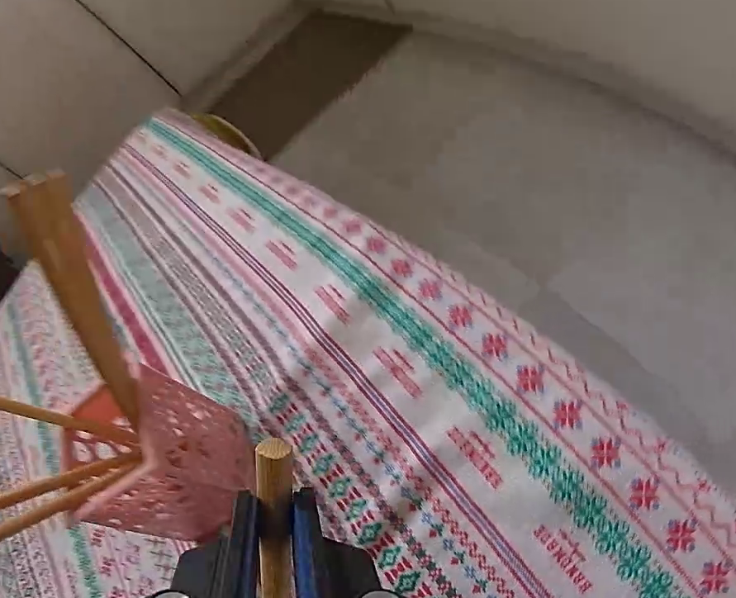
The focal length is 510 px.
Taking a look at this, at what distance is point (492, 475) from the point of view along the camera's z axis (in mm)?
244

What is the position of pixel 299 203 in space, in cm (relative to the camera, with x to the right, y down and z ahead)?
(-5.4, -7.8, 41.0)

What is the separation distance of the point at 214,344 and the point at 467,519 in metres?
0.231

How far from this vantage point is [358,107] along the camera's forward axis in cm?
97.7

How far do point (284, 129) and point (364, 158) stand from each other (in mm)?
256

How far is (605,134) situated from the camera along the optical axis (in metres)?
0.707

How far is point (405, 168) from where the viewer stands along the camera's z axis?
0.838 meters

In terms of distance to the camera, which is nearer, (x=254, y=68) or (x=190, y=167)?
(x=190, y=167)

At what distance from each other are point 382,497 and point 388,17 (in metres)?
1.042

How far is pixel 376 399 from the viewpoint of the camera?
0.965 feet

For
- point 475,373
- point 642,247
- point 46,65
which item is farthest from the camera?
point 46,65

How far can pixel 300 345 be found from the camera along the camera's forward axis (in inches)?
13.06

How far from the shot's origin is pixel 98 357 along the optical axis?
214mm

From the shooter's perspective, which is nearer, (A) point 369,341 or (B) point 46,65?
(A) point 369,341

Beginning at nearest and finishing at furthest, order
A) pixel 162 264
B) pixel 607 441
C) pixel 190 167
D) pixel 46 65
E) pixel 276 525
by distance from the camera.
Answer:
pixel 276 525, pixel 607 441, pixel 162 264, pixel 190 167, pixel 46 65

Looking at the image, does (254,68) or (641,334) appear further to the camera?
(254,68)

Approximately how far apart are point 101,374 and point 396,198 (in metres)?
0.647

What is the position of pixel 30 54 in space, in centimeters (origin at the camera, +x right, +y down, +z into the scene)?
(-69.6, -58.3, 85.4)

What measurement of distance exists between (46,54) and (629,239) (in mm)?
1161

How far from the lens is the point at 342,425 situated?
0.967ft

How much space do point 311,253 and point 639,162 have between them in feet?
1.836

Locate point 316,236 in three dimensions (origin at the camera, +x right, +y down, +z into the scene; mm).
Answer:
(-37, -47, 380)

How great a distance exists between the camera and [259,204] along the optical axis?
16.94 inches
